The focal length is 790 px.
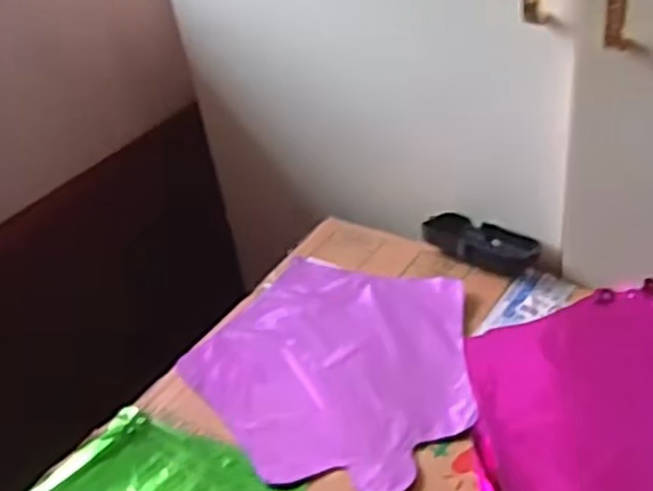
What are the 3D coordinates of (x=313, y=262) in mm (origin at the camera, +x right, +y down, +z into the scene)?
(-12, 16, 761)

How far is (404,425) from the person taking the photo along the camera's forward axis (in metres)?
0.585

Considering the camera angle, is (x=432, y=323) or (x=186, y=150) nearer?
(x=432, y=323)

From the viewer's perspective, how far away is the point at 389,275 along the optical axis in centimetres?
74.0

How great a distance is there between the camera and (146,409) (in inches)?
25.10

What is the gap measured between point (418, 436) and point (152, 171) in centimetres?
61.2

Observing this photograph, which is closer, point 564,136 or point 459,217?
point 564,136

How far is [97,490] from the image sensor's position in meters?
0.584

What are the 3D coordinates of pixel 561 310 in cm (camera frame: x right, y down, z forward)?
(20.5, 5.6, 67.7)

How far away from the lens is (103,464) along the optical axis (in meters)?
0.601

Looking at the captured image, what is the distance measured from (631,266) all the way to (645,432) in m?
0.183

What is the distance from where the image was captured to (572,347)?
2.061 ft

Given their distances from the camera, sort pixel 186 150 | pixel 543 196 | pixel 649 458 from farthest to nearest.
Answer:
pixel 186 150 → pixel 543 196 → pixel 649 458

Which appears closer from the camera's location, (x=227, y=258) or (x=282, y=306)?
(x=282, y=306)

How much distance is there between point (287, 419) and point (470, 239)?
269 millimetres

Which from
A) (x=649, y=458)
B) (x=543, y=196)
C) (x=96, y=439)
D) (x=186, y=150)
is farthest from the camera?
(x=186, y=150)

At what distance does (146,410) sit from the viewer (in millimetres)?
636

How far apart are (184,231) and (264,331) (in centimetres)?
43.3

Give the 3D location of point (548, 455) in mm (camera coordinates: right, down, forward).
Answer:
(157, 148, 549)

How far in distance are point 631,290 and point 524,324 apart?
10.1cm

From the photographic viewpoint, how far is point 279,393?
627mm

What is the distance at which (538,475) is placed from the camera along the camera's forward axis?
53.7 centimetres

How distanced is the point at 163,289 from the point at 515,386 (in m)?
0.631
